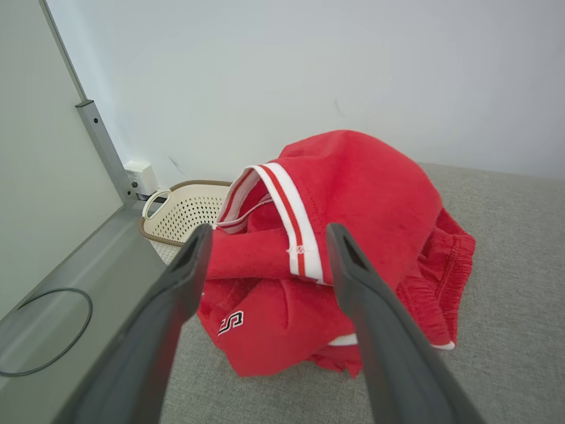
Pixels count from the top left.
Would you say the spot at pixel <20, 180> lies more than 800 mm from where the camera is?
No
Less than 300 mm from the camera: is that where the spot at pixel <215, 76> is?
No
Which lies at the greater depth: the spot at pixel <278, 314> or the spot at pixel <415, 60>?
The spot at pixel <415, 60>
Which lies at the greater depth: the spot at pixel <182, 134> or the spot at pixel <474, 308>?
The spot at pixel <182, 134>
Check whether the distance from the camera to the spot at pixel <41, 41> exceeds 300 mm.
Yes
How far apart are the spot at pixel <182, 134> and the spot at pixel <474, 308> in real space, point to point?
628 mm
